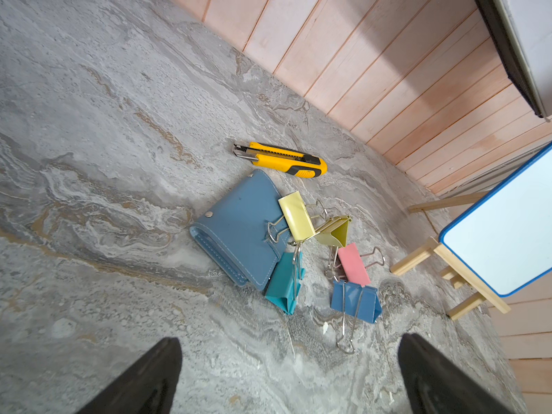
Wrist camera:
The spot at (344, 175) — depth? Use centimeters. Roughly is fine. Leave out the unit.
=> 41
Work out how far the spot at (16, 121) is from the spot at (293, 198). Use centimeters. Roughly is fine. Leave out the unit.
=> 22
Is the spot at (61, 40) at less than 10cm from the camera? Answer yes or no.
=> no
